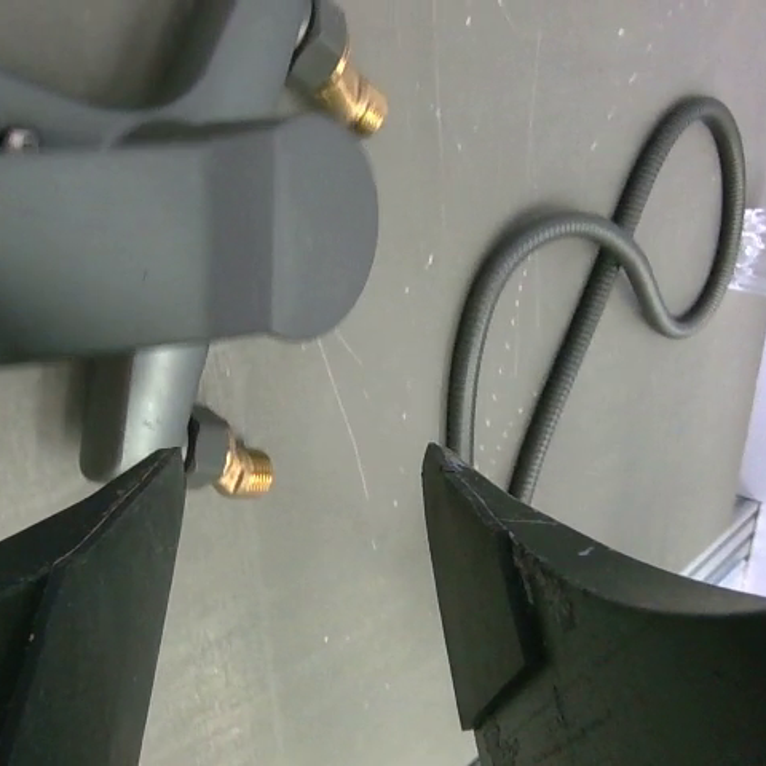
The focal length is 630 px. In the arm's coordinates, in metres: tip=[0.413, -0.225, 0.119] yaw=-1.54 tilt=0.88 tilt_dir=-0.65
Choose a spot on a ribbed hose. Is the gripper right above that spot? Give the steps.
Ribbed hose: at (619, 254)
Spot straight below the gripper: (180, 408)
Gap right in the image ≈ 0.299 m
Gap up in the image ≈ 0.041 m
Image right, in the arm's axes = (cos(yaw), sin(yaw)) = (cos(-1.54), sin(-1.54)) = (0.031, -1.000)
Image up, in the arm's axes = (-sin(yaw), cos(yaw)) = (1.000, 0.031)
Move = gap right × image right + gap up × image up = 0.299 × (0.031, -1.000) + 0.041 × (1.000, 0.031) = (0.050, -0.298) m
Goal = tip + move = (0.413, -0.225) + (0.050, -0.298) = (0.463, -0.523) m
Length of the move = √(0.050² + (-0.298)²) = 0.302 m
Lined up (within 0.02 m)? 0.302 ≥ 0.02, so no
